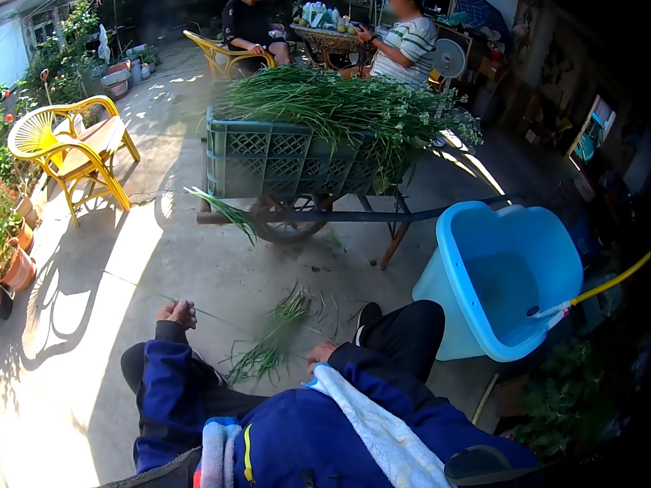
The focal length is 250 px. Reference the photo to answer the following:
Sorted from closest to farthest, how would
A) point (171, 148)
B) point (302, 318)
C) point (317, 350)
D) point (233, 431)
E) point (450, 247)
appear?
point (233, 431) < point (317, 350) < point (450, 247) < point (302, 318) < point (171, 148)

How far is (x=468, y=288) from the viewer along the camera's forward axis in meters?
0.612

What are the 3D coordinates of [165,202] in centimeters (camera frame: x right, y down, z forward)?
(-94.8, -25.5, 127.4)

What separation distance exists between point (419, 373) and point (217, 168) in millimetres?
704

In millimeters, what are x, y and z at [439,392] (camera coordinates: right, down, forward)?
(499, 602, 836)

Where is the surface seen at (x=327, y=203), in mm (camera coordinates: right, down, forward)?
(9, -158, 977)

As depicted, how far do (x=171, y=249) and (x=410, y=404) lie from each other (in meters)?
1.213

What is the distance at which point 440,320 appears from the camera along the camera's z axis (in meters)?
0.558

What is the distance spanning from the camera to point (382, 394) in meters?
0.421

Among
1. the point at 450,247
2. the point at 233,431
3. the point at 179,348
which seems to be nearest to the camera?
the point at 233,431

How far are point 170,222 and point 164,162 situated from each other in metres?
0.599

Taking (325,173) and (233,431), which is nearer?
(233,431)

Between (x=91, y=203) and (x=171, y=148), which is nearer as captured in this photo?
(x=91, y=203)

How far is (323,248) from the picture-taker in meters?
1.237

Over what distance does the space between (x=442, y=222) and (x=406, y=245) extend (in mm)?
518

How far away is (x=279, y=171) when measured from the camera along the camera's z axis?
675mm

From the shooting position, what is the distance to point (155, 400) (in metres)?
0.302

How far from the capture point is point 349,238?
51.46 inches

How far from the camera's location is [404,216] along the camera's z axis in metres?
0.877

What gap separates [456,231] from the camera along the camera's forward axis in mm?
2028

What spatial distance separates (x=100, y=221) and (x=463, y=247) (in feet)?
9.558

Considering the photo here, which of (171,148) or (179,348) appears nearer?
(179,348)

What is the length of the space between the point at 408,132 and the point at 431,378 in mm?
929
